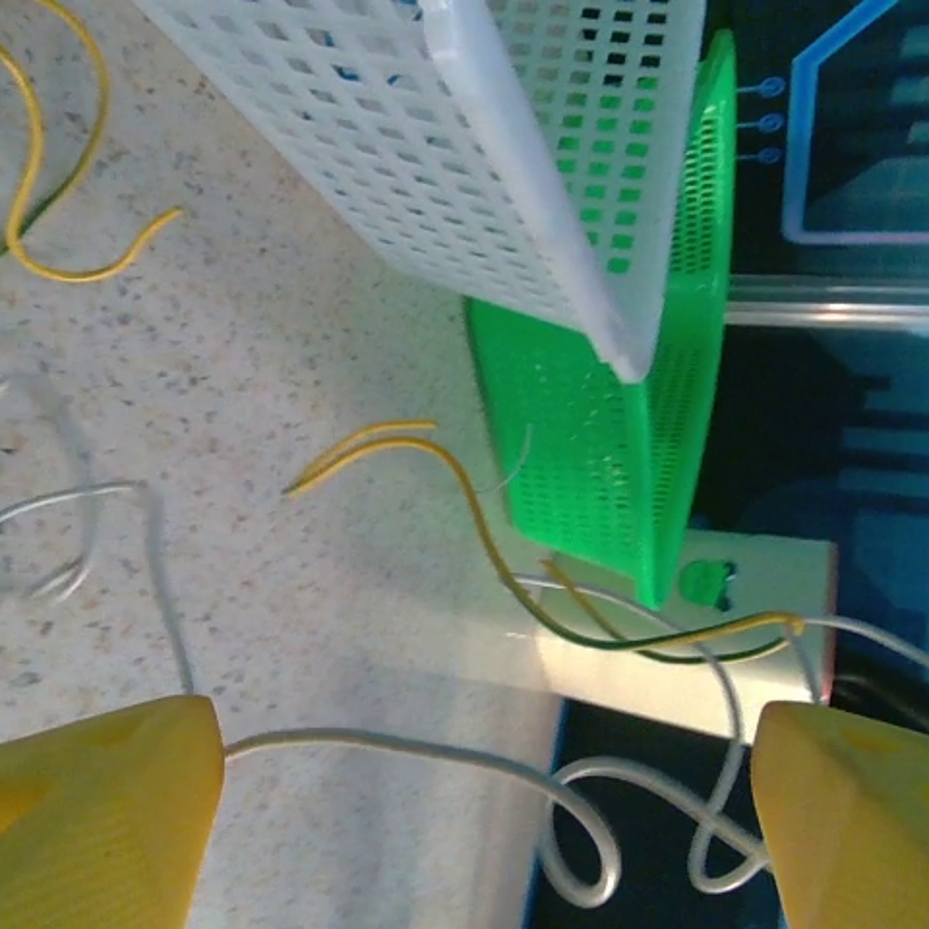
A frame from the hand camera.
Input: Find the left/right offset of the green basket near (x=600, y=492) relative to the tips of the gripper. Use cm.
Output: For the green basket near (x=600, y=492): 6 centimetres right.
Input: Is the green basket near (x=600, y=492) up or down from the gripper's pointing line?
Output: To aim directly at the green basket near (x=600, y=492), the end effector must shift, in its own frame, down.
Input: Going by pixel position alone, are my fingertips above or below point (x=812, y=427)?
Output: In the frame, the fingertips are below point (x=812, y=427).
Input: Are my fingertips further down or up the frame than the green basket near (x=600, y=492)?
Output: In the frame, the fingertips appear further down.
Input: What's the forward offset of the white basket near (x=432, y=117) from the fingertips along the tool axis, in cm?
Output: 11 centimetres from the fingertips.
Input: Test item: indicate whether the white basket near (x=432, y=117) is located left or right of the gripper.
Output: Should be left.
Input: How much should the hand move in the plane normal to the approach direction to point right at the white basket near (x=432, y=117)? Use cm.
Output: The gripper should go 1 centimetre left and 7 centimetres up.
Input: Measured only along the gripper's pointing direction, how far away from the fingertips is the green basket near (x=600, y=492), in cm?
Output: About 28 centimetres along the axis.
